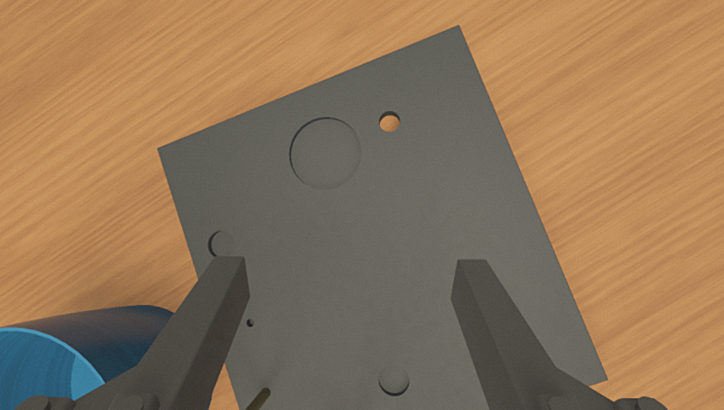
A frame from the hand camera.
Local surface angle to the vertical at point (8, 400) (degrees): 5
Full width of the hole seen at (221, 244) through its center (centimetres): 1.6
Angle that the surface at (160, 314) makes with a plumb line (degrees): 8
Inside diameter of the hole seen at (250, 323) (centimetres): 0.5
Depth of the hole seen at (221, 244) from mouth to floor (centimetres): 0.4
